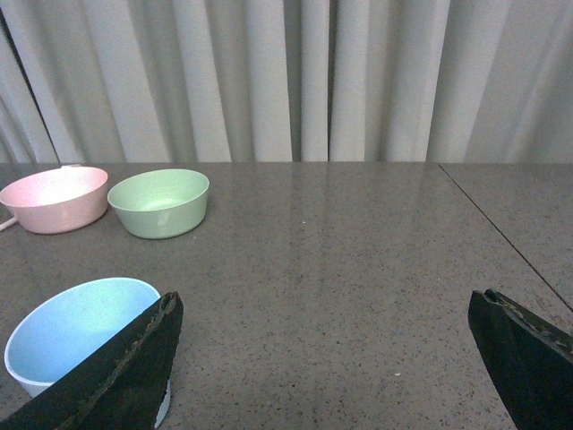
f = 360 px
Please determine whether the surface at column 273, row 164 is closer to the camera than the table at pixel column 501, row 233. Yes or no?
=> No
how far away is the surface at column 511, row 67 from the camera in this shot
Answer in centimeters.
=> About 57.1 cm
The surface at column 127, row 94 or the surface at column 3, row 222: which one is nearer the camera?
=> The surface at column 3, row 222
